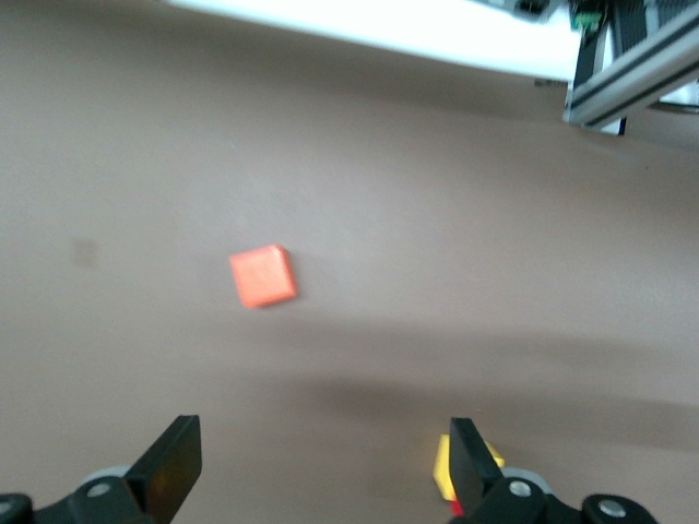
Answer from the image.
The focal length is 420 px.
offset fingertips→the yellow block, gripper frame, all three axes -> right: 10.5 centimeters, then down: 18.8 centimeters, then forward: 27.6 centimeters
